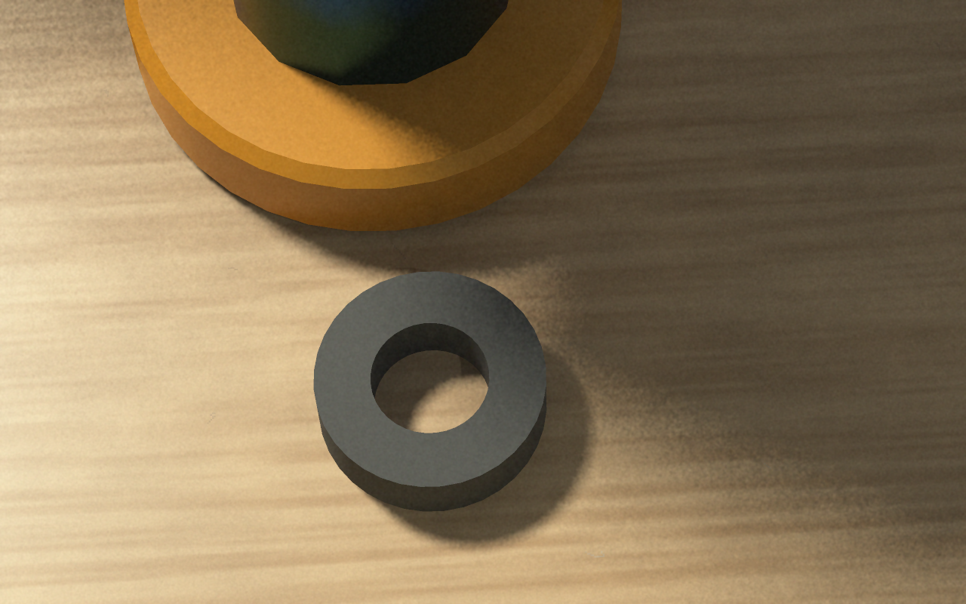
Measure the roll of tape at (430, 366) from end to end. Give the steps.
Physical size ≈ 6.5 cm
Endpoints: (430, 272), (430, 510)
Size in pixels = 510 − 272 = 238 px
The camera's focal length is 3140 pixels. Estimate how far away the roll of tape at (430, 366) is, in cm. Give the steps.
Depth = focal length × physical size / size in pixels = 3140 × 6.5 / 238 = 85.8 cm
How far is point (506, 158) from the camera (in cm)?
86.0
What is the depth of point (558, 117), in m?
0.863
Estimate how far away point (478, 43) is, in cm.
86.5
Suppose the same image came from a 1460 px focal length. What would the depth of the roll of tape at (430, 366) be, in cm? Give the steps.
Depth = focal length × physical size / size in pixels = 1460 × 6.5 / 238 = 39.9 cm
